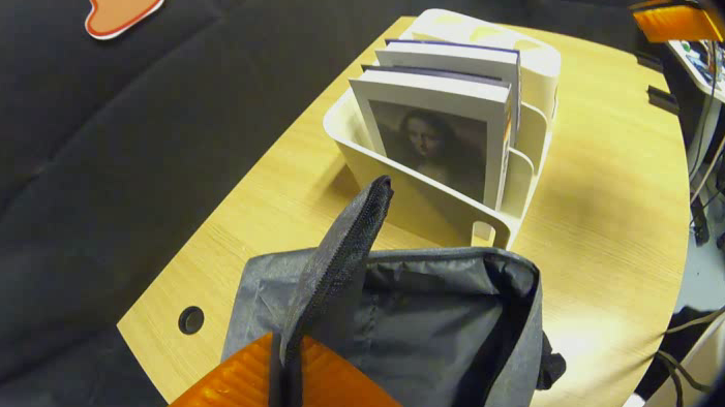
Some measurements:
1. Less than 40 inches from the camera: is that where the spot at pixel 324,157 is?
Yes.
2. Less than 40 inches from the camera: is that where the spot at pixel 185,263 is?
Yes.
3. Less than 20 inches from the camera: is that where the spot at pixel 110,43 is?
Yes.
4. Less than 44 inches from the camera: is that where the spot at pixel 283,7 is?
Yes.
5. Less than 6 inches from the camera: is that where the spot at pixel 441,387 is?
No.
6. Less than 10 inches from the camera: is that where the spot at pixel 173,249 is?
No.
